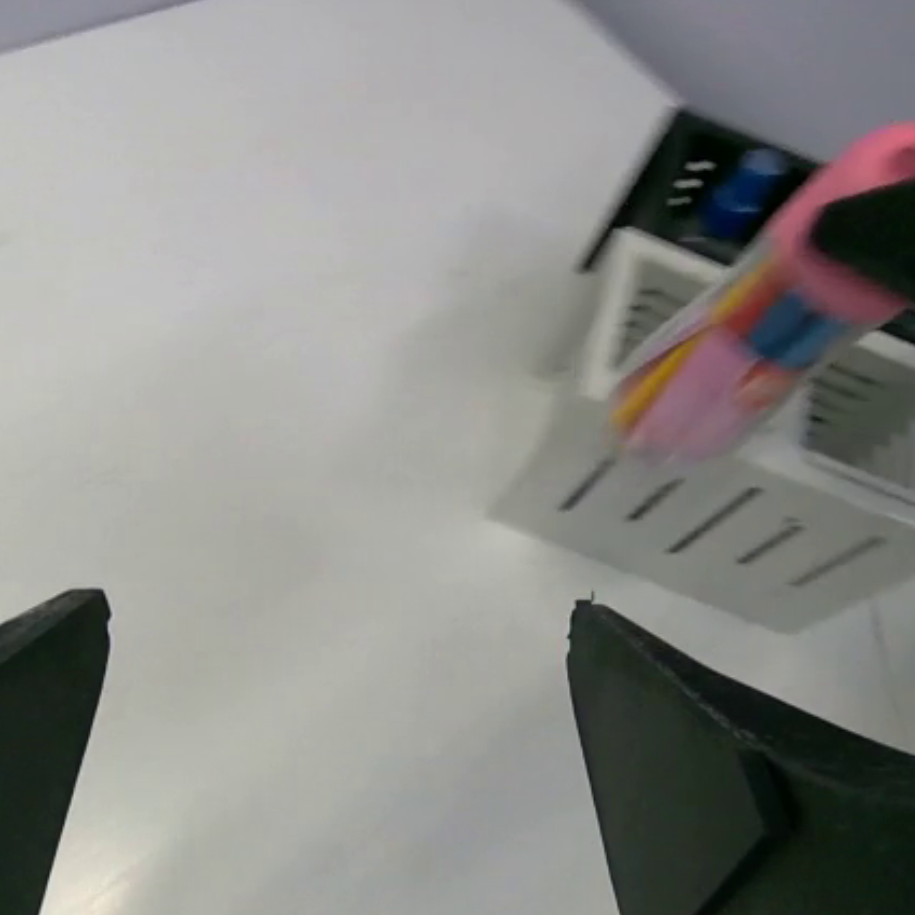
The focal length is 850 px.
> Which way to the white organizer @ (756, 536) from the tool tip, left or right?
right
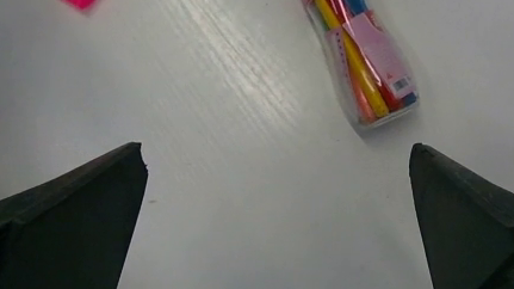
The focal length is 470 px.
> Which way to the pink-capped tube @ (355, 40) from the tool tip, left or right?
right
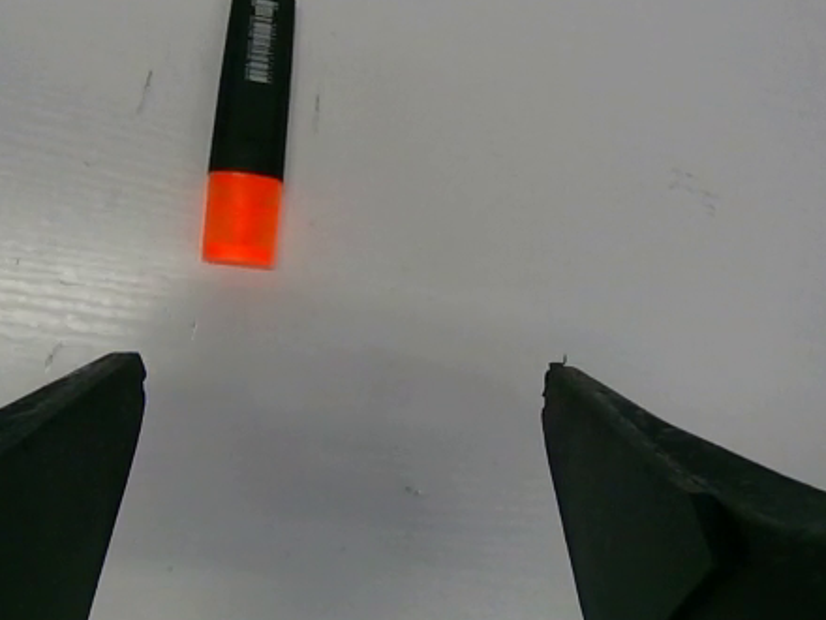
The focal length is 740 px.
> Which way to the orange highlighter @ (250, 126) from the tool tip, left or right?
left
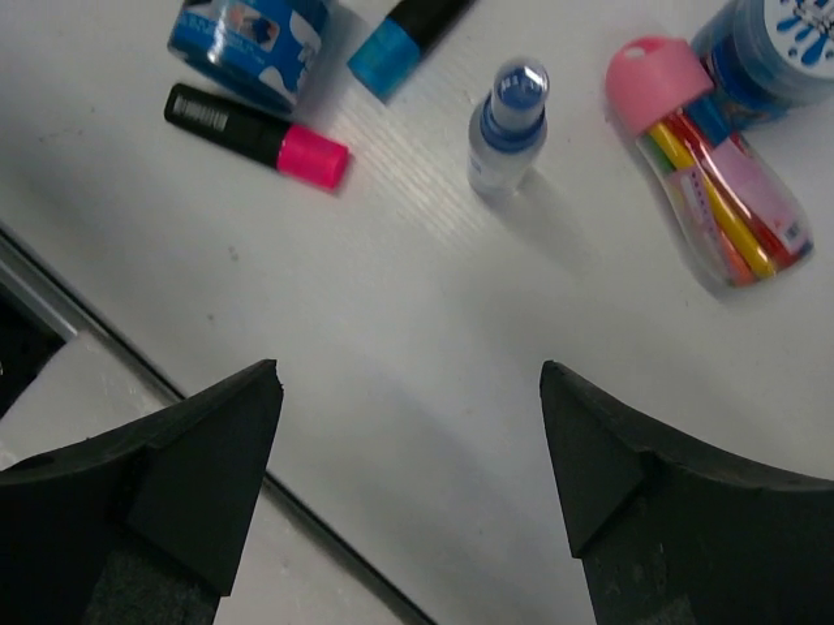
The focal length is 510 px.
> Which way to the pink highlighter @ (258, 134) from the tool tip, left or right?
left
